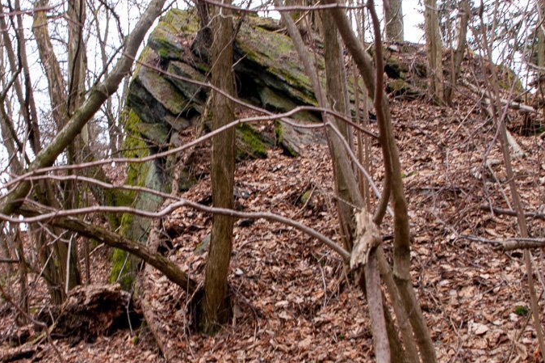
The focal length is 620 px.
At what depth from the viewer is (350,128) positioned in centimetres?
435

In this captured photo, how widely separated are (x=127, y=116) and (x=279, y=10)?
23.4ft

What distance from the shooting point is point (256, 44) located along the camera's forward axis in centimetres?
859

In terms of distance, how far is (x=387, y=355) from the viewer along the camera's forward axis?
199cm

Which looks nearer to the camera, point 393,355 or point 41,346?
point 393,355

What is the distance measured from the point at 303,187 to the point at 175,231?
1457 mm

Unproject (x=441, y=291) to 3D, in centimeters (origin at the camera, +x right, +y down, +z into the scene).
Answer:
(126, 84, 493)

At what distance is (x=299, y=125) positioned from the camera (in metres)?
1.90

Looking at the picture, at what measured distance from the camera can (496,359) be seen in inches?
158

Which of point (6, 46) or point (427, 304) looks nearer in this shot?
point (427, 304)

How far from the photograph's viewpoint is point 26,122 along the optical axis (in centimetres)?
618

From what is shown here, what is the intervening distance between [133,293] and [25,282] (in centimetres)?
102

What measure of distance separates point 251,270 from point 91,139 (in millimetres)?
3786

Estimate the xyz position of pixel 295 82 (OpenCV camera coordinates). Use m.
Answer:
(0.28, -1.30, 8.27)

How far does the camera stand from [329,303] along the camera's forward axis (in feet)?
17.0

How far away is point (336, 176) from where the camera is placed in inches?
168

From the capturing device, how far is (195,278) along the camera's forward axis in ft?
17.9

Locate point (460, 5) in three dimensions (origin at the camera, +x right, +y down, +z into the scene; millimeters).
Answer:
(1274, -1216, 4531)

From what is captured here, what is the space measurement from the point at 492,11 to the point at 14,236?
15.2ft

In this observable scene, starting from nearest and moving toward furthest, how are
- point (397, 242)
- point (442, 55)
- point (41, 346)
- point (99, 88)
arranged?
point (397, 242), point (99, 88), point (41, 346), point (442, 55)

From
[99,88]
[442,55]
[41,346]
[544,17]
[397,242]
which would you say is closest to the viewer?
[397,242]

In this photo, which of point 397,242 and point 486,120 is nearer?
point 397,242

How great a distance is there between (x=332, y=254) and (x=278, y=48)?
3.91m
